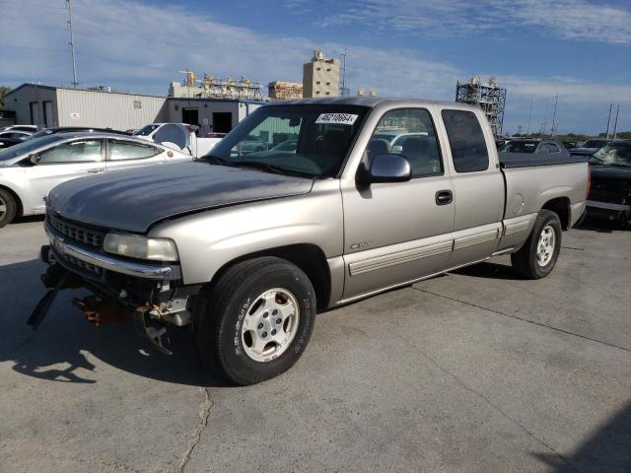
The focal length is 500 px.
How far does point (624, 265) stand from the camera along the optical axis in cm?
695

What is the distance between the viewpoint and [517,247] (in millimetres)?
5598

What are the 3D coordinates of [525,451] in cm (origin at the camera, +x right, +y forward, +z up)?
(115, 276, -118)

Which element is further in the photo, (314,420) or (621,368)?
(621,368)

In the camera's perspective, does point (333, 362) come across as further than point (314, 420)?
Yes

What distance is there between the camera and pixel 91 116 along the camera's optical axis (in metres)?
37.8

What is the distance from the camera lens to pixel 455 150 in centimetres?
454

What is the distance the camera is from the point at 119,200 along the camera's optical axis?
10.2ft

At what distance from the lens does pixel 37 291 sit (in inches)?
196

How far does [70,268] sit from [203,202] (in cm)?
108

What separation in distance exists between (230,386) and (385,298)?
7.41 ft

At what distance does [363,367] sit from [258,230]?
1.33 meters

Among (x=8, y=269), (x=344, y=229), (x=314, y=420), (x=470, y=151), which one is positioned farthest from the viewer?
(x=8, y=269)

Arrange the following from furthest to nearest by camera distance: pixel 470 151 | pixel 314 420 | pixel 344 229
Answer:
pixel 470 151 → pixel 344 229 → pixel 314 420

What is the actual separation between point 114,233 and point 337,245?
1.48 meters

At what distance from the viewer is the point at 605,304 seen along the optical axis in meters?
5.26

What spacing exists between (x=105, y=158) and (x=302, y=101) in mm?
5836

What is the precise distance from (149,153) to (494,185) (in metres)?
6.82

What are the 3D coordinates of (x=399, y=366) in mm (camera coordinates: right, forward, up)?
(616, 3688, -947)

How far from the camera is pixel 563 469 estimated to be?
2627 millimetres

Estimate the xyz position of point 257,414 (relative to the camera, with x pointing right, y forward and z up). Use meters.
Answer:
(-0.35, 3.02, -1.07)

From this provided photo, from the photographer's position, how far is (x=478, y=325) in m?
4.51

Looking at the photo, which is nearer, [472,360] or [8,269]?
[472,360]
